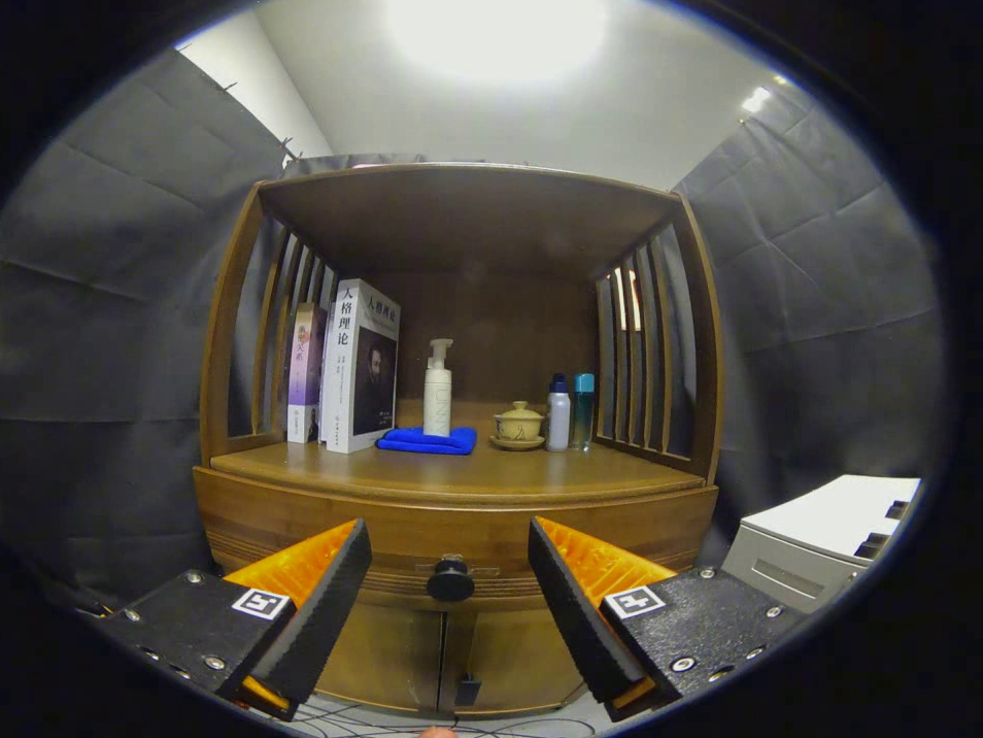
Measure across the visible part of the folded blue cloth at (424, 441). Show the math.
Actual span ~ 14.0 cm
Edge pixels: (378, 441), (475, 441)
Span in the image = 475 - 378 = 97 px
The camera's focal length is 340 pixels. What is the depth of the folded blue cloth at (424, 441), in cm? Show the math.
Distance = focal length * actual span / span in the image = 340 * 14.0 / 97 = 49.1 cm
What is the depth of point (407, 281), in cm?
65.4
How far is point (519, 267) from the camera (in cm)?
59.0
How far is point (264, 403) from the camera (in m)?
0.441
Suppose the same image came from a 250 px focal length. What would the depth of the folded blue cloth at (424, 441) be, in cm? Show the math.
Distance = focal length * actual span / span in the image = 250 * 14.0 / 97 = 36.1 cm
